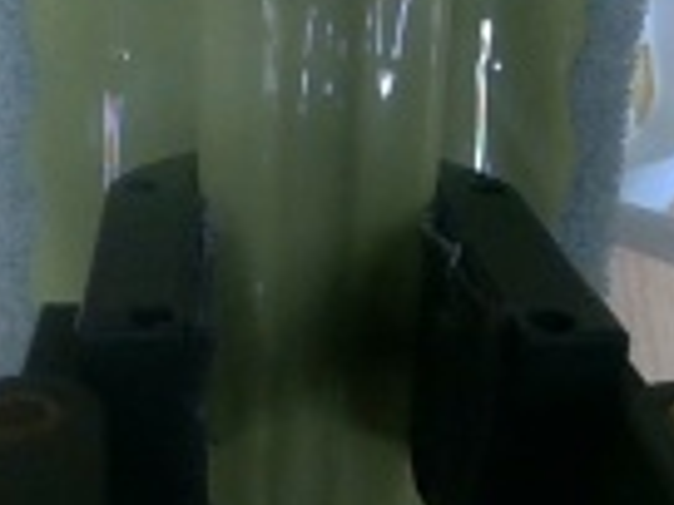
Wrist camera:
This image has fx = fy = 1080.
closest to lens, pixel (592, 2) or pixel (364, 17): pixel (364, 17)
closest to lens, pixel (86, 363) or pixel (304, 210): pixel (86, 363)
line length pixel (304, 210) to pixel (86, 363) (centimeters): 3
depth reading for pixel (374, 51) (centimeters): 9
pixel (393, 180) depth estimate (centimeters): 10
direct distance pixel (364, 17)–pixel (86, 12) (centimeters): 3
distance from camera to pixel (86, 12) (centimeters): 10
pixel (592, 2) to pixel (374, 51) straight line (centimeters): 4
